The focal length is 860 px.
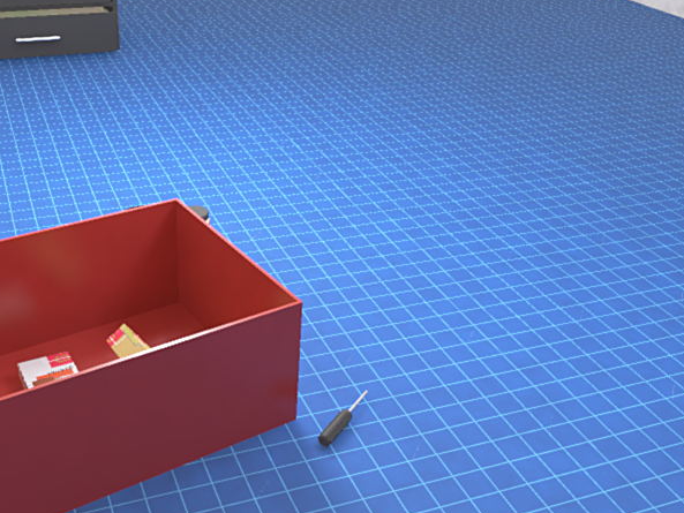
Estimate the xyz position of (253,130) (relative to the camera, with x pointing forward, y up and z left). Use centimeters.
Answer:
(244.1, 35.8, 25.2)

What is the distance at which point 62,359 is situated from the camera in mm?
1408

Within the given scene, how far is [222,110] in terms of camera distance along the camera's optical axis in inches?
101.37

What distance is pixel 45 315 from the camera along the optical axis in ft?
4.807

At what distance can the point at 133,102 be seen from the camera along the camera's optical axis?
2.592 meters

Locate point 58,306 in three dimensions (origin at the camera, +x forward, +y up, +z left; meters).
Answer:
(1.473, -0.086, 0.493)

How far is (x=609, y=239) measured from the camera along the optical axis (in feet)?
6.532

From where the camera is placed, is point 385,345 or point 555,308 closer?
point 385,345

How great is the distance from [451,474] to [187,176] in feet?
3.731

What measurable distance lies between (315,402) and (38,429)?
478 mm

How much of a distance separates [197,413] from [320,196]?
948 millimetres

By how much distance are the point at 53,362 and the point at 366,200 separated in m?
0.927

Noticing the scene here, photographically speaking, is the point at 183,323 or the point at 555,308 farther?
the point at 555,308

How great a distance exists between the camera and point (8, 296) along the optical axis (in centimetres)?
140.6

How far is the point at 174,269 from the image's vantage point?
62.68 inches

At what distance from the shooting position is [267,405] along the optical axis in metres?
1.311

